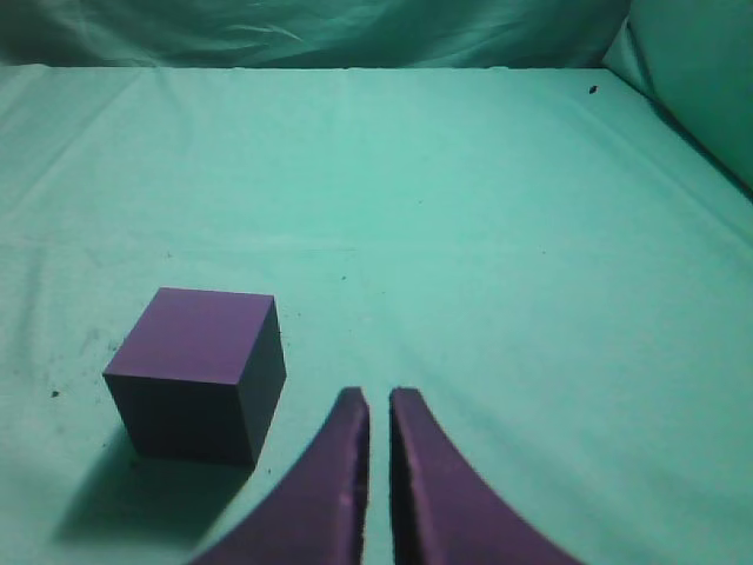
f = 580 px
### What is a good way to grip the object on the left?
Close the fingers on two opposite flat sides and lift it straight up.

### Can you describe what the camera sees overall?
A dark purple block sits toward the left on a green, cloth-like surface. The rest of the surface is mostly empty apart from a few small dark specks. Two purple gripper fingers come in from the bottom edge.

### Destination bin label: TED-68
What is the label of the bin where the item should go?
TED-68

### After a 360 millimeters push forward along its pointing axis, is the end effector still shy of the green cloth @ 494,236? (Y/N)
N

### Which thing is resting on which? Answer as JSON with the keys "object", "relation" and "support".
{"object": "purple block", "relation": "on", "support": "green surface"}

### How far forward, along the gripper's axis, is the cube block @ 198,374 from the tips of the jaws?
87 millimeters

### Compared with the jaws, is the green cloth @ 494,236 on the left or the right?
Right

